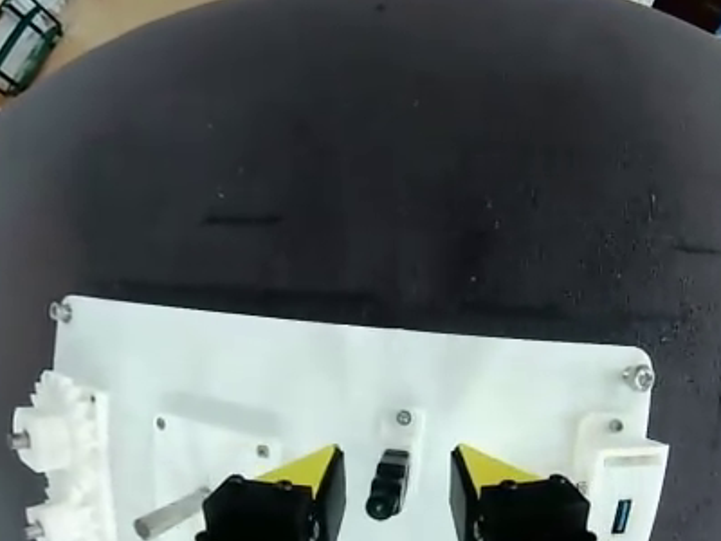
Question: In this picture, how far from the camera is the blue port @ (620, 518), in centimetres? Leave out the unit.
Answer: 8.0

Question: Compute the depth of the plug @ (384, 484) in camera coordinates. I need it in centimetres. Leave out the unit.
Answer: 8.3

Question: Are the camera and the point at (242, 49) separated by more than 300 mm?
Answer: No

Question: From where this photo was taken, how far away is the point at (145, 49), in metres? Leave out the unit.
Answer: 0.219

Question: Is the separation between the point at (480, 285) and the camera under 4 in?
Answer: No

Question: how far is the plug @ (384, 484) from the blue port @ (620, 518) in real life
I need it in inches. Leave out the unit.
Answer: 3.2

